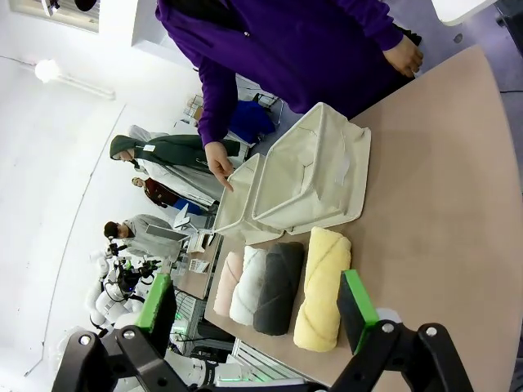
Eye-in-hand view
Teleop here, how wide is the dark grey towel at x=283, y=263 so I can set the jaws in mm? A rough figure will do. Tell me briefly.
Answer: About 76 millimetres, judging by the image.
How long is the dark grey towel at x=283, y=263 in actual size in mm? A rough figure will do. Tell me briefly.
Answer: Maybe 212 millimetres.
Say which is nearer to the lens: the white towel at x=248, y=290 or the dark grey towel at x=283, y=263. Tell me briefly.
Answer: The dark grey towel, it seems.
